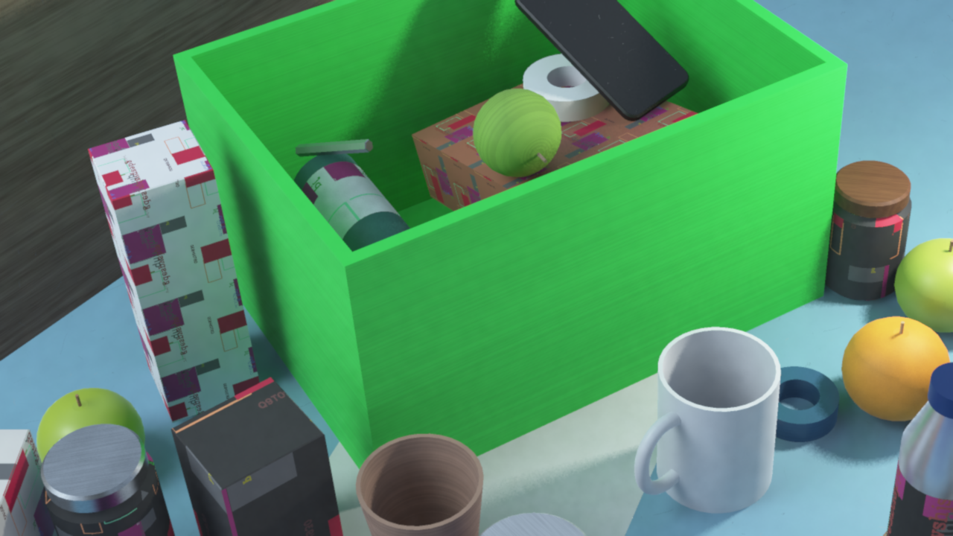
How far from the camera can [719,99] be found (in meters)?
1.262

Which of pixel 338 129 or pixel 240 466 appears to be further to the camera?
pixel 338 129

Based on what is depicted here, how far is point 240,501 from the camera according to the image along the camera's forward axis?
97.8cm

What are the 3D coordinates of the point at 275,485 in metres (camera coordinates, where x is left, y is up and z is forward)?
(0.128, -0.138, 0.990)

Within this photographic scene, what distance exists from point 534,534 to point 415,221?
18.78 inches

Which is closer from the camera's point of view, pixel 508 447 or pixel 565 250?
pixel 565 250

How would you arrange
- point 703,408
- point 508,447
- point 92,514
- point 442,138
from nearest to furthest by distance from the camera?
point 92,514 → point 703,408 → point 508,447 → point 442,138

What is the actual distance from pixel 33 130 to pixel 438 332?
22.45 inches

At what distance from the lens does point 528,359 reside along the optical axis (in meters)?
1.113

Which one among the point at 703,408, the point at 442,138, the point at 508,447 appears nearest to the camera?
the point at 703,408

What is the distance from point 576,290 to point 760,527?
0.680 feet

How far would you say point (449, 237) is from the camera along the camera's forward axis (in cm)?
100.6

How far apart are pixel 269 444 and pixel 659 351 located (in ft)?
1.106

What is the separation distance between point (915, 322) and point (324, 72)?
1.627ft

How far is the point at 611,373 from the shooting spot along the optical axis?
1.169m

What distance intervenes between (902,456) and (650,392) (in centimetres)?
35.5

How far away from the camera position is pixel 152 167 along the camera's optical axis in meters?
1.077

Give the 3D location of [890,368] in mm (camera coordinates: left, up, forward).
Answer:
(-292, -71, 1099)

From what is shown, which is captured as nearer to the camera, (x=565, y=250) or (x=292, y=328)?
(x=565, y=250)

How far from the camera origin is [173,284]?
1114 mm

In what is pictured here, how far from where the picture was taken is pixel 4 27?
4.485ft

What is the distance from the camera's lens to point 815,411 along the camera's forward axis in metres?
1.130

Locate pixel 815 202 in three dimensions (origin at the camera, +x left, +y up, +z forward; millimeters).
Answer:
(-257, 50, 1180)
